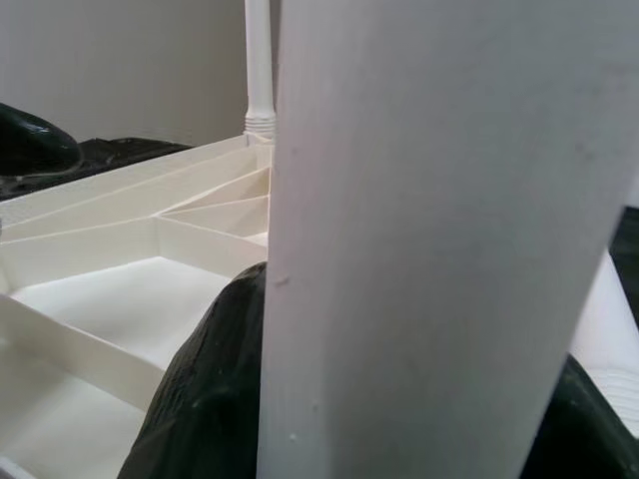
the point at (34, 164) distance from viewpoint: 153 mm
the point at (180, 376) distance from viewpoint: 61 mm
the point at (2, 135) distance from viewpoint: 147 mm
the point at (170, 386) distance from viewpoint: 60 mm
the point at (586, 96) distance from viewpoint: 50 mm
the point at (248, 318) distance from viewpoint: 67 mm
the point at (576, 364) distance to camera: 68 mm
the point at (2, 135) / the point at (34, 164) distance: 13 mm
